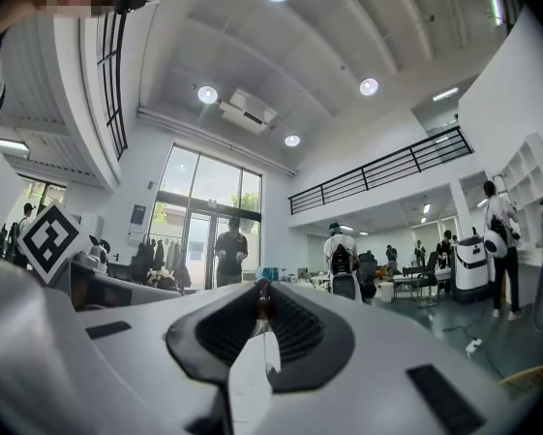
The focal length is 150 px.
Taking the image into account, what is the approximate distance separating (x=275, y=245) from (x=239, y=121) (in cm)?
441.3

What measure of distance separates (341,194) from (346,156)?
1.267m

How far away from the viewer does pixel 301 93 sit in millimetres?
3739

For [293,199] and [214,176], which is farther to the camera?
[293,199]

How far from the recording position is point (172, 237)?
3485 millimetres

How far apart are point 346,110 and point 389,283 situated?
5.438m

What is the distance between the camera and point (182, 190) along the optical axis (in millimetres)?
3872

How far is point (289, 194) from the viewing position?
20.480ft

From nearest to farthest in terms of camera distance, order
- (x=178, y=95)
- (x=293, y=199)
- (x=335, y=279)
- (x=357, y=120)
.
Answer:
1. (x=335, y=279)
2. (x=178, y=95)
3. (x=357, y=120)
4. (x=293, y=199)

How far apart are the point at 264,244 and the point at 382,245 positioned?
437.0cm

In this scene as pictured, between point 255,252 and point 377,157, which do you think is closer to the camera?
point 377,157

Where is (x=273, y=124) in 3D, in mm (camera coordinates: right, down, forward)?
(103, -3471, 4902)

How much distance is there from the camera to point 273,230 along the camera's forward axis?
532.4cm

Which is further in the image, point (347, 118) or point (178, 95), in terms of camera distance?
point (347, 118)

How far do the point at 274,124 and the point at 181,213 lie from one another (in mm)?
4480

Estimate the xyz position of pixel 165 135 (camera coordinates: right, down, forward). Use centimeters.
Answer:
(-320.5, -251.7, 346.9)

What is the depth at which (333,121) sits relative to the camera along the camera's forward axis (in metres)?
4.641

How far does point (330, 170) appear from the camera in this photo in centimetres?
472.4

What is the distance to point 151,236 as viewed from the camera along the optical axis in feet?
9.865

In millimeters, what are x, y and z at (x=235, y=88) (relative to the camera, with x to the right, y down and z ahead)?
(-1050, -3941, 3496)

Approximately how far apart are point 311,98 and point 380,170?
308.0 cm

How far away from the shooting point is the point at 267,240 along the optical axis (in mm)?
5076

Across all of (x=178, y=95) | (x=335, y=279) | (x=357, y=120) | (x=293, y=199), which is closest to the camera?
(x=335, y=279)
